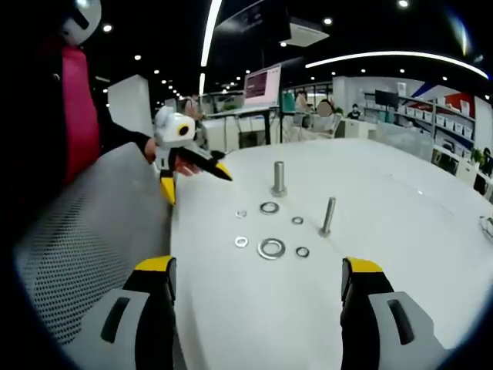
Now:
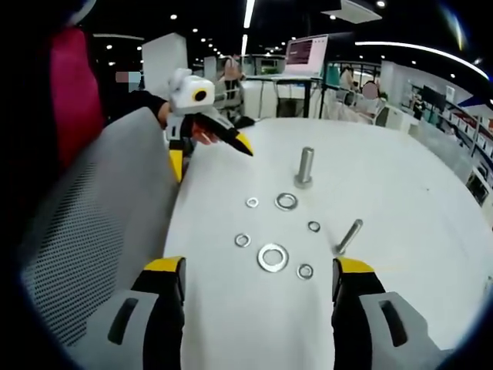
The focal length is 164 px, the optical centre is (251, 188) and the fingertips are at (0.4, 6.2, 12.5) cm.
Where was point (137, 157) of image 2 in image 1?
[132, 185]
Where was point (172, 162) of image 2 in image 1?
[165, 187]
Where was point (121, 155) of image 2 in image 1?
[118, 181]
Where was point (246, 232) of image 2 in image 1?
[242, 235]
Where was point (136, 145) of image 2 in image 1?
[130, 174]
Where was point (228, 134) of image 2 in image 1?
[208, 164]
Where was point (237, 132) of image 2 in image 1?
[216, 161]
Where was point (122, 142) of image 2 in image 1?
[118, 170]
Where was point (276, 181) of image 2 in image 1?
[257, 194]
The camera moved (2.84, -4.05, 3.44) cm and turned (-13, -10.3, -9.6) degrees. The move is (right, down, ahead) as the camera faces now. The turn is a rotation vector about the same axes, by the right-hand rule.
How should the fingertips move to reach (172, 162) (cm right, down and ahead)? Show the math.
In image 1: (165, 187)
Lens distortion: too large to triangulate
Depth ~ 23.2 cm
Right of the camera ~ -12.3 cm
Down from the camera ~ -4.1 cm
Offset = (right, down, depth) - fingertips = (-12.3, -4.1, 23.2) - (0.4, 6.2, 12.5) = (-12.7, -10.3, 10.7) cm
Between the fingers? no
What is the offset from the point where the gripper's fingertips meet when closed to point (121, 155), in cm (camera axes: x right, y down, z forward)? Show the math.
In image 1: (118, 181)
Lens distortion: significant, but it mostly cancels in the depth
Corrected for the turn = (118, 181) rotated by (13, 10.3, 9.6) degrees = (162, 127)
Shift in x = 162 - 121 = 41 px
Pixels from centre = 162 - 251 = -89 px
Depth = (focal length * move right - pixels from centre * move ahead) / shift = (164 * 2.84 - (-89) * 3.44) / 41 = (465.76 - (-306.16)) / 41 = 771.92 / 41 = 18.8 cm
Right of the camera ~ -20.0 cm
Down from the camera ~ -5.1 cm
Offset = (right, down, depth) - fingertips = (-20.0, -5.1, 18.8) - (0.4, 6.2, 12.5) = (-20.4, -11.3, 6.3) cm
Between the fingers? no
